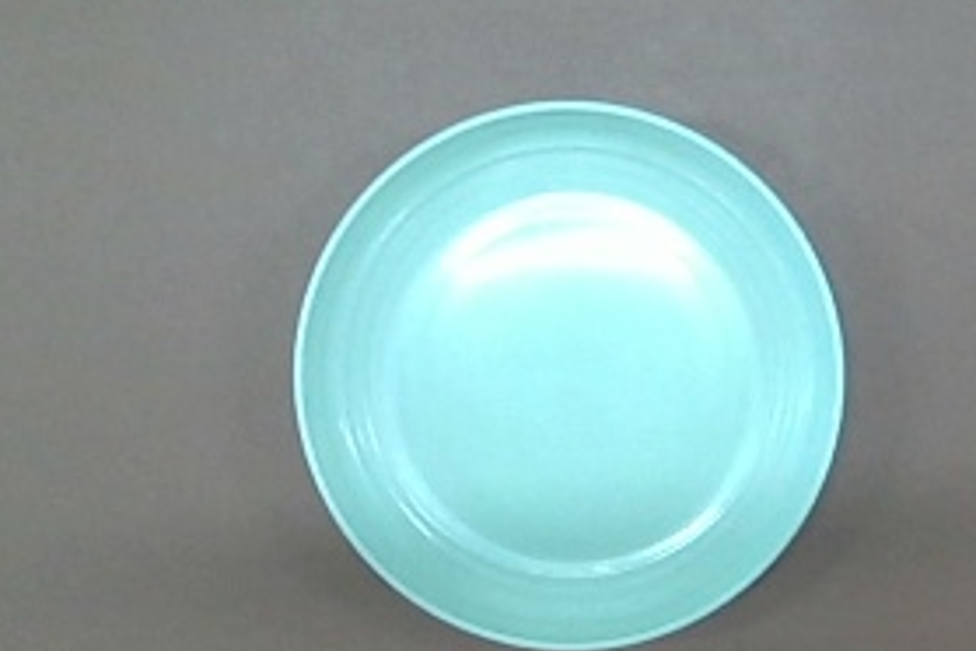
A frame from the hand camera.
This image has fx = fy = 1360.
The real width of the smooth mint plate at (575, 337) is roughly 19.6 centimetres.
